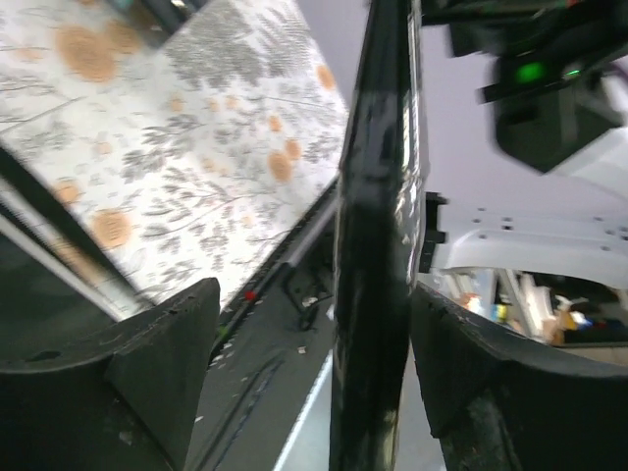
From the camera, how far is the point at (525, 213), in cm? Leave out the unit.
38.5
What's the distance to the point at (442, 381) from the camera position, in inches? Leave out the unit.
4.2
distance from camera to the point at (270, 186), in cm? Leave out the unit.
43.9
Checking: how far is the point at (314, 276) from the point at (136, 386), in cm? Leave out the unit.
37.7
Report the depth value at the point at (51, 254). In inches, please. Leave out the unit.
9.7
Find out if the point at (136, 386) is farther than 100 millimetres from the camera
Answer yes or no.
No.
